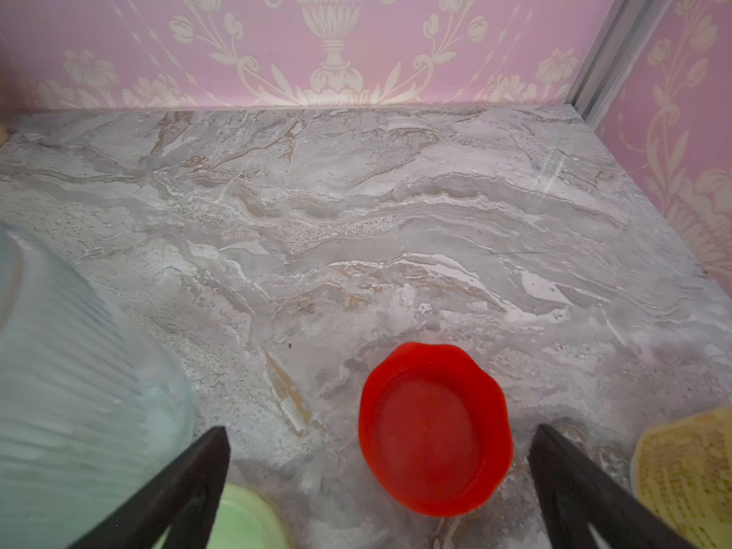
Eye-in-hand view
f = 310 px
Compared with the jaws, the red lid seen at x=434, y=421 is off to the right.
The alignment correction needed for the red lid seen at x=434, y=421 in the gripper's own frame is 1.3 in right and 2.3 in down.
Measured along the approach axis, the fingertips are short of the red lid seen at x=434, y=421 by 2.2 in.
